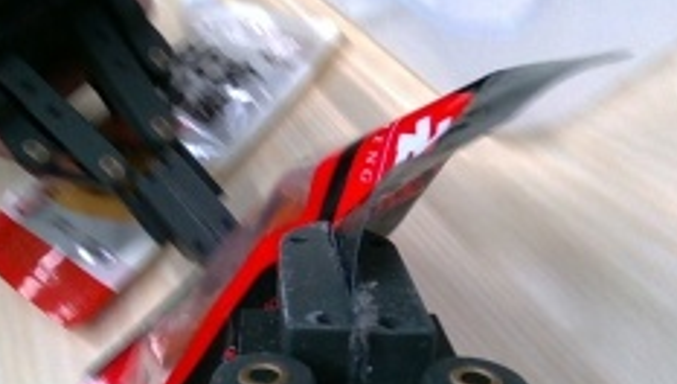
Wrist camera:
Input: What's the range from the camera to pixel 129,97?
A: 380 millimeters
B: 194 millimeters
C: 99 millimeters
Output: B
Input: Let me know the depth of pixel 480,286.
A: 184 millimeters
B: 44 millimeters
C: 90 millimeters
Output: A
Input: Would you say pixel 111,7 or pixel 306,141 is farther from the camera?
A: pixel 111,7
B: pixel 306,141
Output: B
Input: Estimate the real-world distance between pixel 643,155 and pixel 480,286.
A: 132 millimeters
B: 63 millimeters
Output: B
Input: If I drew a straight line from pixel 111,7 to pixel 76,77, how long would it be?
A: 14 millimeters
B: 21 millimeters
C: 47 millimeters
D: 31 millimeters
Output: D
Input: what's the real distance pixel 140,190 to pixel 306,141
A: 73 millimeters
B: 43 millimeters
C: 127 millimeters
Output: A
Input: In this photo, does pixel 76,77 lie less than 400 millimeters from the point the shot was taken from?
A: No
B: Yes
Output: B
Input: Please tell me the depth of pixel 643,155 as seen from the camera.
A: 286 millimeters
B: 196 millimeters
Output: B
